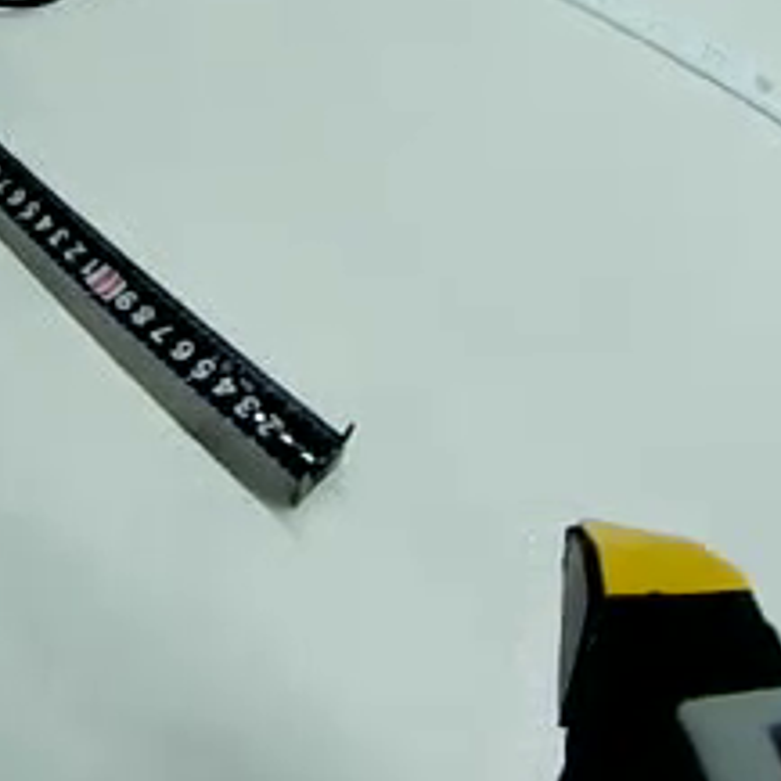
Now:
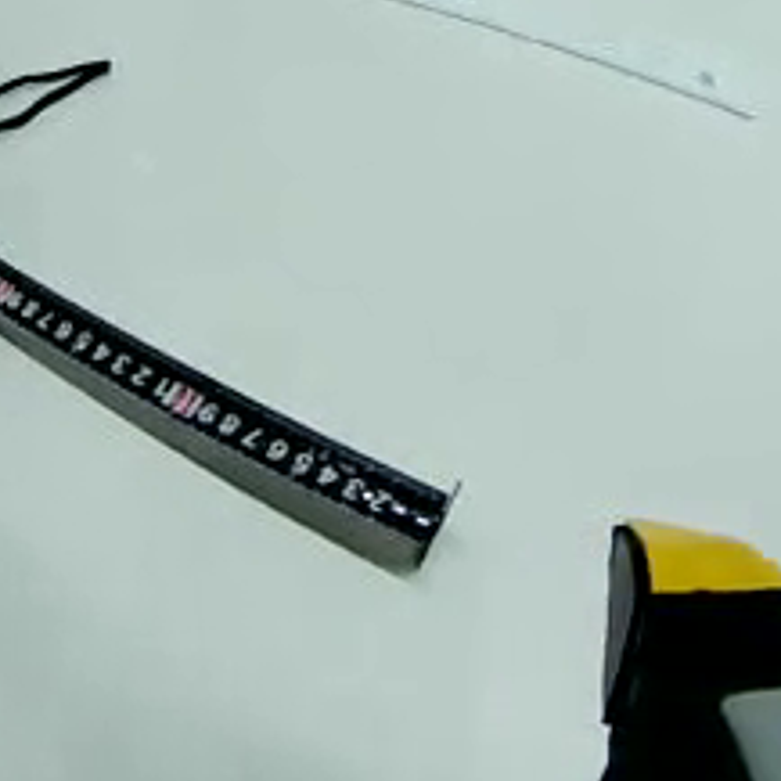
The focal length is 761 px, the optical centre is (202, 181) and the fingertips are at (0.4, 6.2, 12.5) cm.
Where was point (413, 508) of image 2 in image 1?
[302, 441]
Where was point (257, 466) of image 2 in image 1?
[159, 363]
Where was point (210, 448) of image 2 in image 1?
[118, 335]
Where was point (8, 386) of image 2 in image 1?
out of view
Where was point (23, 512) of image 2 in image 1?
out of view
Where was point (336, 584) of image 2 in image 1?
[218, 510]
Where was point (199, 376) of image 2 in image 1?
[129, 263]
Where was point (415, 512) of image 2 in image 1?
[302, 446]
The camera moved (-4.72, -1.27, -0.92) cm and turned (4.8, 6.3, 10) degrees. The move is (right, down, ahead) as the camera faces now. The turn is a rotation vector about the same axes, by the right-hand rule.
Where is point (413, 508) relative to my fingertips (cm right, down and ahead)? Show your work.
Match in image 1: (302, 441)
Lens distortion: too large to triangulate
Depth ≈ 22.7 cm
Right of the camera ≈ 6.9 cm
Down from the camera ≈ 10.7 cm
Offset = (right, down, depth) - fingertips = (6.9, 10.7, 22.7) - (0.4, 6.2, 12.5) = (6.5, 4.5, 10.2) cm
Between the fingers? no
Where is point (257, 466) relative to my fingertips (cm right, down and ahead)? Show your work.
Match in image 1: (159, 363)
Lens distortion: small
With the camera's turn undone = (159, 363) rotated by (-4.8, -6.3, -10) degrees = (112, 446)
Shift in x = 112 - 257 = -145 px
Pixels from centre = 112 - 202 = -90 px
Depth = (focal length · move right - pixels from centre · move ahead) / shift = (761 · (-4.72) - (-90) · (-0.92)) / (-145) = (-3591.92 - 82.8) / (-145) = -3674.72 / (-145) = 25.3 cm
Right of the camera ≈ 1.9 cm
Down from the camera ≈ 10.0 cm
Offset = (right, down, depth) - fingertips = (1.9, 10.0, 25.3) - (0.4, 6.2, 12.5) = (1.5, 3.8, 12.8) cm
Between the fingers? no
